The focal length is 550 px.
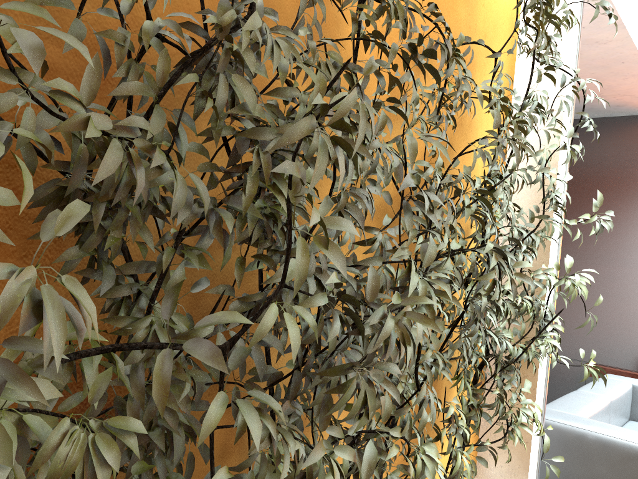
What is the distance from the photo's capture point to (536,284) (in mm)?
2347

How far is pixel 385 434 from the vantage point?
1.30 metres

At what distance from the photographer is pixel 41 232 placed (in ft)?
1.95

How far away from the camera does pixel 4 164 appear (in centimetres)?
96

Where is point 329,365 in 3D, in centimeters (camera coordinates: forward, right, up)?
(112, 2, -25)

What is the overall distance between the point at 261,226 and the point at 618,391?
372 centimetres

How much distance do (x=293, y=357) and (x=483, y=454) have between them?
225 centimetres

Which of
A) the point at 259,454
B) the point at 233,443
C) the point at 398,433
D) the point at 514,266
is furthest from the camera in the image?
the point at 514,266

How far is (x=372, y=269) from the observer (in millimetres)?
1022

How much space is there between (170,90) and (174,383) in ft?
2.05

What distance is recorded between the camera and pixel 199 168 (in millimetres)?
964

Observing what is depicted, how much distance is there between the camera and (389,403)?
50.9 inches

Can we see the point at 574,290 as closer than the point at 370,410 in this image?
No

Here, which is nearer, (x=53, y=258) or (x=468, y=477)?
(x=53, y=258)

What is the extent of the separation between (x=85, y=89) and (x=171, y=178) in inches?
8.1

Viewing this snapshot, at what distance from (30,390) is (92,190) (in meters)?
0.43

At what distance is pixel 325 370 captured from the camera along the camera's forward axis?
95cm

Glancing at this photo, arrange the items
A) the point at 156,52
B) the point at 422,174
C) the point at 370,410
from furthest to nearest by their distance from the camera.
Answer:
1. the point at 422,174
2. the point at 156,52
3. the point at 370,410

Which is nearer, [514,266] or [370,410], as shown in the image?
[370,410]

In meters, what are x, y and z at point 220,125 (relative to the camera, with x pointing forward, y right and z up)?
(1.01, -0.18, 0.21)

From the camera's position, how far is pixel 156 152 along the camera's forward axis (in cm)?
78

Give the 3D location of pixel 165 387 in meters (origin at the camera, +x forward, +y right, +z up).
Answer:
(0.66, -0.18, -0.17)

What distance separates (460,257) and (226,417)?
72 cm
